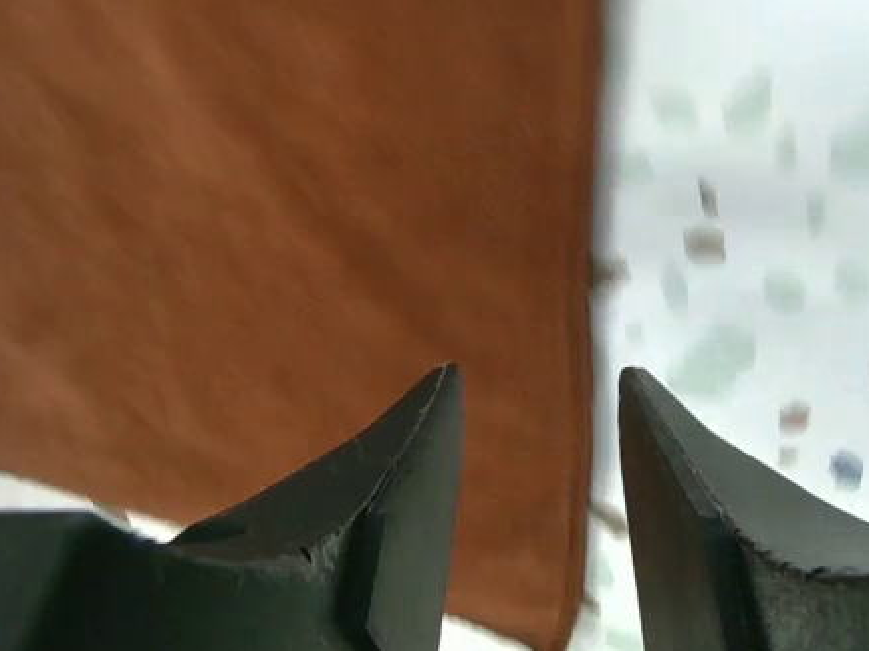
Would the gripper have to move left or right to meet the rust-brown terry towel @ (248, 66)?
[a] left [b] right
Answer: a
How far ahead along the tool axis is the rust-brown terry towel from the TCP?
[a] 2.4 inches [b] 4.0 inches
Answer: b
